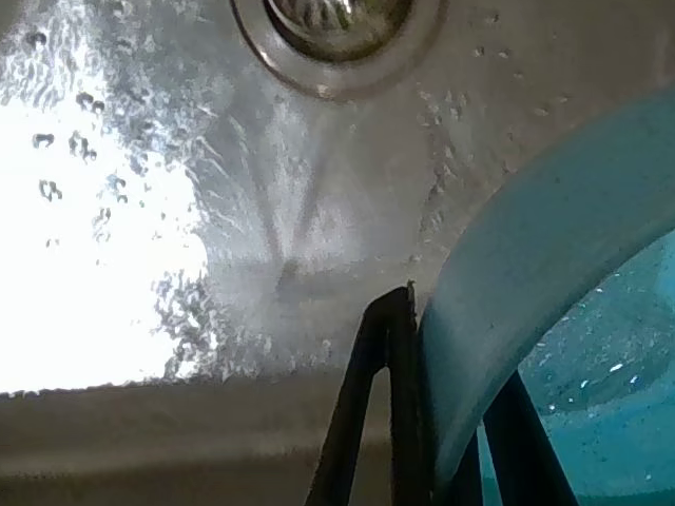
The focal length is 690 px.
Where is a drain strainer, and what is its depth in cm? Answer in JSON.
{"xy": [336, 12], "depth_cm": 36.0}
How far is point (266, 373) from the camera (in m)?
0.423
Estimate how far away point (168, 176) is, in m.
0.367
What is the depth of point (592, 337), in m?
0.155
